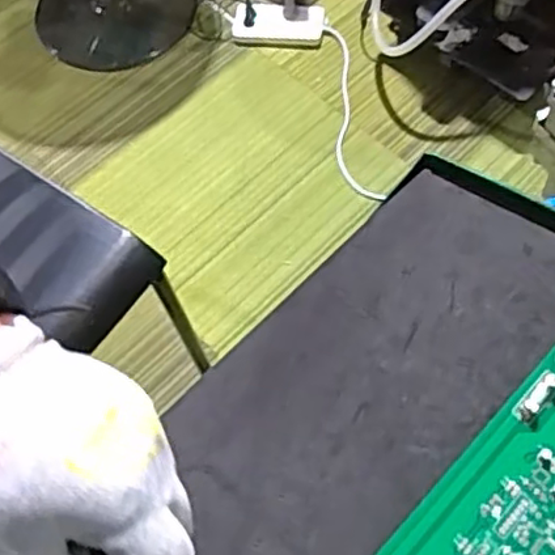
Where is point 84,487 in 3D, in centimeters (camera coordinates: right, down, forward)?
(-6.6, 7.1, 27.5)

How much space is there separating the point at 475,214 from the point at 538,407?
104 millimetres

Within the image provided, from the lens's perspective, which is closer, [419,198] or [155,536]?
[155,536]

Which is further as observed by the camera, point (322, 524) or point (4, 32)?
point (4, 32)

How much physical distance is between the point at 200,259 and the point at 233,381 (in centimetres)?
100.4

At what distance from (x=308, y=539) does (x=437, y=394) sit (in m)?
0.085

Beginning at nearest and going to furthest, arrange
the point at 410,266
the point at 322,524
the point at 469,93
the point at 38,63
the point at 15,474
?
the point at 15,474 < the point at 322,524 < the point at 410,266 < the point at 469,93 < the point at 38,63

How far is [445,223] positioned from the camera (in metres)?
0.394

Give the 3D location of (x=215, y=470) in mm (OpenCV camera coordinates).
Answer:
(-27, 85, 358)

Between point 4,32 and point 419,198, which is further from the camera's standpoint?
point 4,32

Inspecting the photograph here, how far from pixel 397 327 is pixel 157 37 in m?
1.338

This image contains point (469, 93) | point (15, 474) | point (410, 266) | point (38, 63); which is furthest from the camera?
point (38, 63)

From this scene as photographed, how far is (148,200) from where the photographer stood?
140.1 cm

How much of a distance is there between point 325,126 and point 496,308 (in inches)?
42.93

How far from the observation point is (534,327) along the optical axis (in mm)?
369

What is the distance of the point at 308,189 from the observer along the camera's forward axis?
4.561ft

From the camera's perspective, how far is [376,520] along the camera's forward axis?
34.4 cm

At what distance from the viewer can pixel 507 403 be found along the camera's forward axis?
1.160 feet

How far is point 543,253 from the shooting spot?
38.5cm

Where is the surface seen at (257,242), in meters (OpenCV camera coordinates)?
(-0.035, -0.063, 1.346)

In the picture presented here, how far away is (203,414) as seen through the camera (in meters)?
0.366

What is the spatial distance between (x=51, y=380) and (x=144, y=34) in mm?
1411

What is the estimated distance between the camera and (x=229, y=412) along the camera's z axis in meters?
0.365
